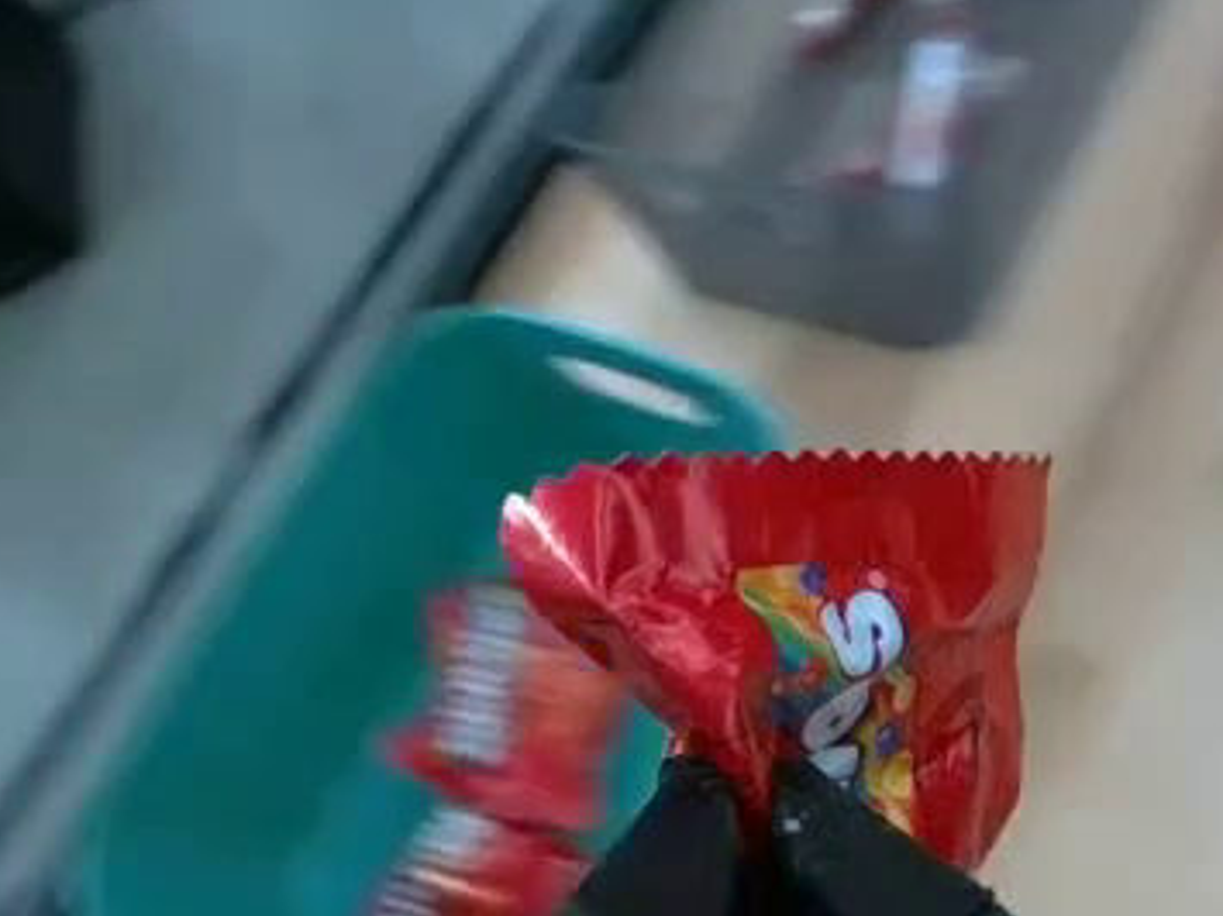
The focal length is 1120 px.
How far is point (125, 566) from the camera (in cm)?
178.7
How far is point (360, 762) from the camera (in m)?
0.369
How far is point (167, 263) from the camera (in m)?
2.055
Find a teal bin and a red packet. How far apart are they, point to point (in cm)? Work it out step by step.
Teal bin: at (256, 810), depth ≈ 34.8 cm
Red packet: at (508, 745), depth ≈ 33.2 cm
Offset in the image plane ≈ 8.4 cm
Depth offset = 34.8 - 33.2 = 1.6 cm
Straight-line distance = sqrt(offset in the image plane^2 + depth offset^2) = sqrt(8.4^2 + 1.6^2) = 8.6 cm
